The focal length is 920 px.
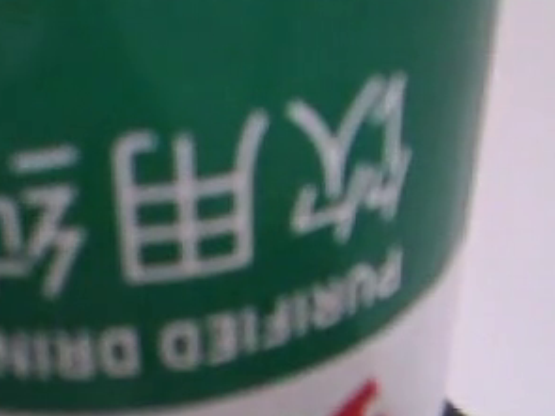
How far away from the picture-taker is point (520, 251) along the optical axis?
454 millimetres

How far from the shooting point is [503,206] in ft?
1.47

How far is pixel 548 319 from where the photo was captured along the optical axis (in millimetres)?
460

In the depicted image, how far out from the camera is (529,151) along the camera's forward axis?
1.426 ft

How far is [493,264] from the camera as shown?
0.46m

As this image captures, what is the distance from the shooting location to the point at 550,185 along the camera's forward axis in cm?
43.7

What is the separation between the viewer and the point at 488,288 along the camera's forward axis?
1.531 ft
